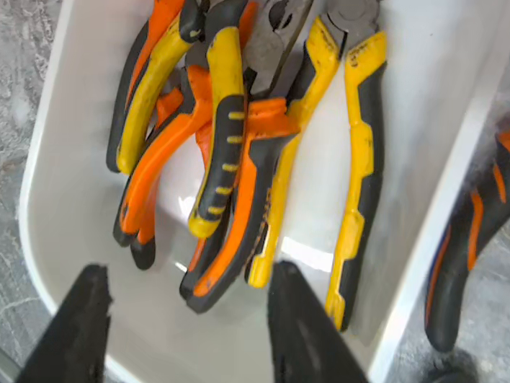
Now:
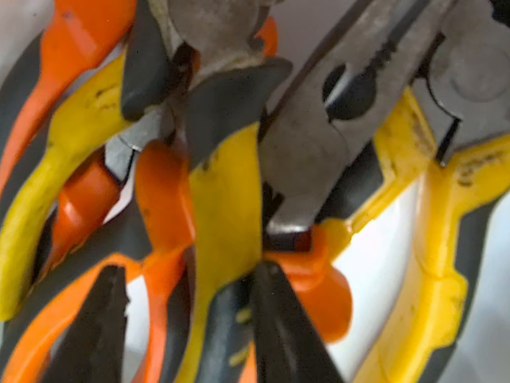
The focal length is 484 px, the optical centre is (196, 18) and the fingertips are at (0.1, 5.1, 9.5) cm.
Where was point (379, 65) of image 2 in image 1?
[291, 0]
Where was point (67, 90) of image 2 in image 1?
[159, 38]
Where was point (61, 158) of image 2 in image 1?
[156, 65]
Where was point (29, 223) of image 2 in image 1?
[142, 109]
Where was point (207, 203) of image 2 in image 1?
[214, 62]
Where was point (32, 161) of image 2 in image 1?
[143, 72]
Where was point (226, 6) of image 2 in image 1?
out of view
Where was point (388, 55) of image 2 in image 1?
out of view
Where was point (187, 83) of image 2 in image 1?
[204, 15]
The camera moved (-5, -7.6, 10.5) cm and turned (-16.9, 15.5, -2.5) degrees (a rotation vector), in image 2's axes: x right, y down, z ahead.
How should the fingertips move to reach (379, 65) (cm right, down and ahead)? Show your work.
Same point in image 1: (291, 0)
Lens distortion: small
With the camera's turn undone = (291, 0) rotated by (16.9, -15.5, 2.5) degrees = (163, -147)
Parallax in x = 163 - 379 = -216 px
Pixels from centre = 163 - 196 = -33 px
Depth = (focal length * move right - pixels from centre * move ahead) / parallax = (484 * (-5) - (-33) * 10.5) / (-216) = (-2420 - (-346.5)) / (-216) = -2073.5 / (-216) = 9.6 cm
Right of the camera = (x - centre x) * depth / focal length = (379 - 196) * 9.6 / 484 = 3.6 cm
Down from the camera = (y - centre y) * depth / focal length = (65 - 18) * 9.6 / 484 = 0.9 cm
Offset = (right, down, depth) - fingertips = (3.6, 0.9, 9.6) - (0.1, 5.1, 9.5) = (3.5, -4.2, 0.1) cm
Between the fingers? no
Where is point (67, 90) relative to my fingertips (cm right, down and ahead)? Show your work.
Same point in image 1: (159, 38)
Lens distortion: small
With the camera's turn undone = (159, 38) rotated by (16.9, -15.5, 2.5) degrees = (19, -117)
Parallax in y = -117 - 90 = -207 px
Pixels from centre = -117 - 18 = -135 px
Depth = (focal length * move down - pixels from centre * move ahead) / parallax = (484 * (-7.6) - (-135) * 10.5) / (-207) = (-3678.4 - (-1417.5)) / (-207) = -2260.9 / (-207) = 10.9 cm
Right of the camera = (x - centre x) * depth / focal length = (67 - 196) * 10.9 / 484 = -2.9 cm
Down from the camera = (y - centre y) * depth / focal length = (90 - 18) * 10.9 / 484 = 1.6 cm
Offset = (right, down, depth) - fingertips = (-2.9, 1.6, 10.9) - (0.1, 5.1, 9.5) = (-3.0, -3.5, 1.4) cm
Between the fingers? no
